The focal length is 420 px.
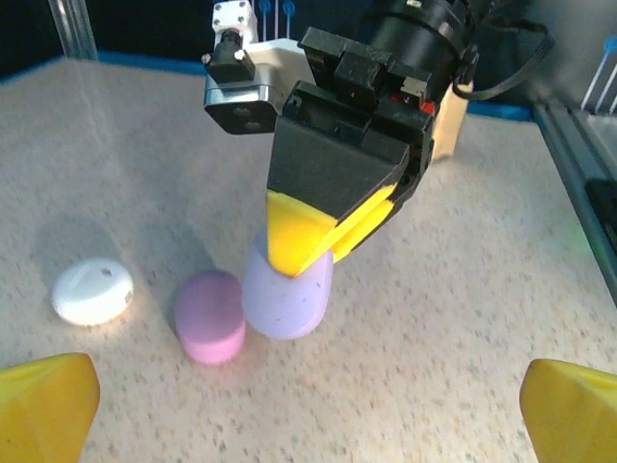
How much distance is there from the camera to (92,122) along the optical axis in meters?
0.48

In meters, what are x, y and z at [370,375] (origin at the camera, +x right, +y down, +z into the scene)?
(0.036, 0.084, 0.247)

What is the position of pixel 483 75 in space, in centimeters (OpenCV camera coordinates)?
(24.6, -21.9, 59.1)

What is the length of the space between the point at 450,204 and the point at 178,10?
522mm

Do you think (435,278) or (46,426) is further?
(435,278)

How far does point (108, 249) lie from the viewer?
0.32 meters

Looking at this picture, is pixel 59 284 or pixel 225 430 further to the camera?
pixel 59 284

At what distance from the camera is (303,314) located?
0.641 feet

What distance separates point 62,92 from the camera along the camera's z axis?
0.55m

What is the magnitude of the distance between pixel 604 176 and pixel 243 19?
1.358 ft

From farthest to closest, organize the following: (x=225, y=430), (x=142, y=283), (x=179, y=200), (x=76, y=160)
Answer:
(x=76, y=160) → (x=179, y=200) → (x=142, y=283) → (x=225, y=430)

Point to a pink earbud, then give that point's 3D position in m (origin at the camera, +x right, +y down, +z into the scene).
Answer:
(210, 316), at (-0.056, 0.049, 0.242)

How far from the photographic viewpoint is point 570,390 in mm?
79

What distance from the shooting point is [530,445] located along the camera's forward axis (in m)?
0.22

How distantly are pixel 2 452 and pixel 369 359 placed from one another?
0.699 ft

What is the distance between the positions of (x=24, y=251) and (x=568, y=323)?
1.284 ft

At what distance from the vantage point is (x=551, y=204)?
397mm

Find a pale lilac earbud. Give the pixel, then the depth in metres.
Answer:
[286, 292], 0.197 metres

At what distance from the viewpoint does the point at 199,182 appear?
397mm
